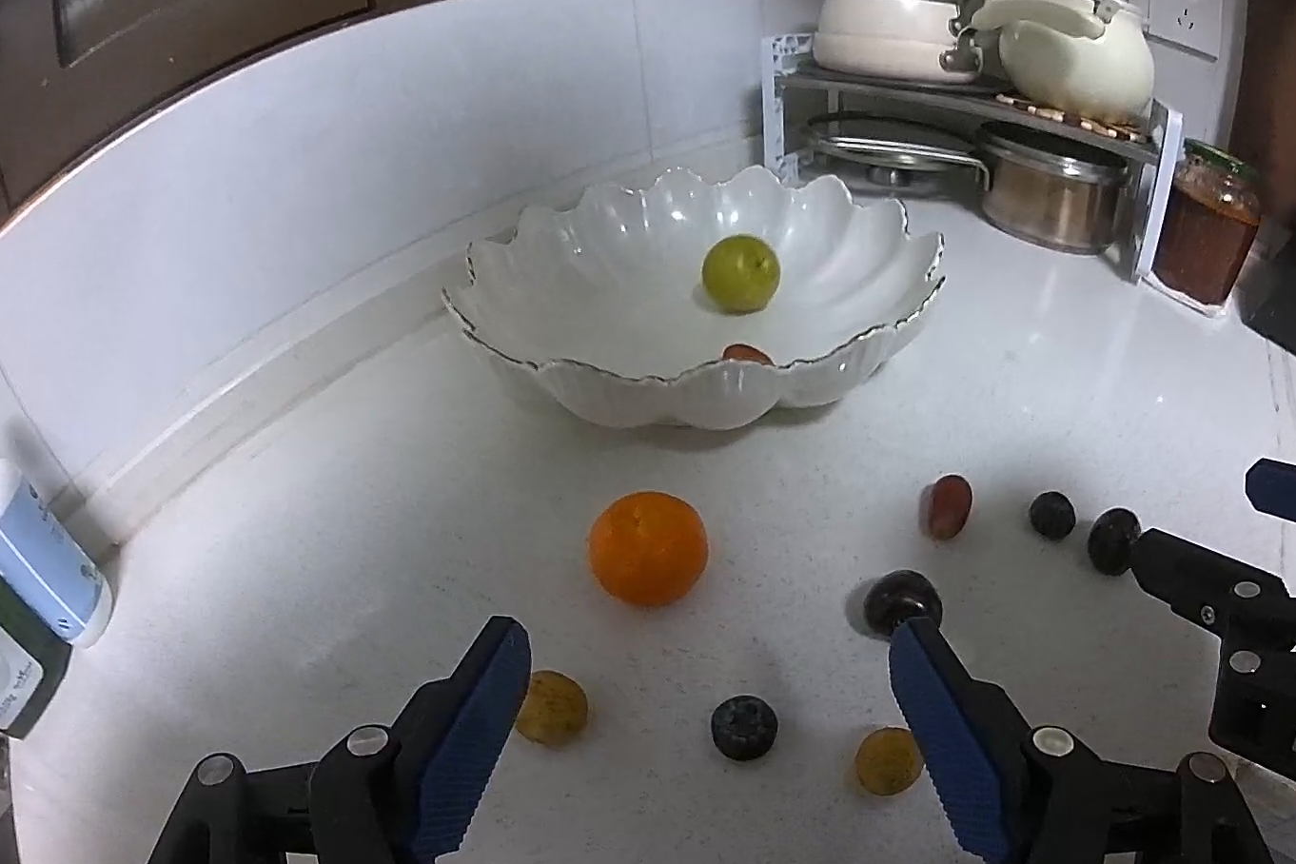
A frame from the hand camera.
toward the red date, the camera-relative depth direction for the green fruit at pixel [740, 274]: closer
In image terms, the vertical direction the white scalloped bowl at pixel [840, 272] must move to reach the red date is down.
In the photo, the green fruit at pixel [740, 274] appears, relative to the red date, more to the left.
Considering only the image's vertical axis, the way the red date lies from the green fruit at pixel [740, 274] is down.
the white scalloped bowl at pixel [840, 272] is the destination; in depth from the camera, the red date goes farther
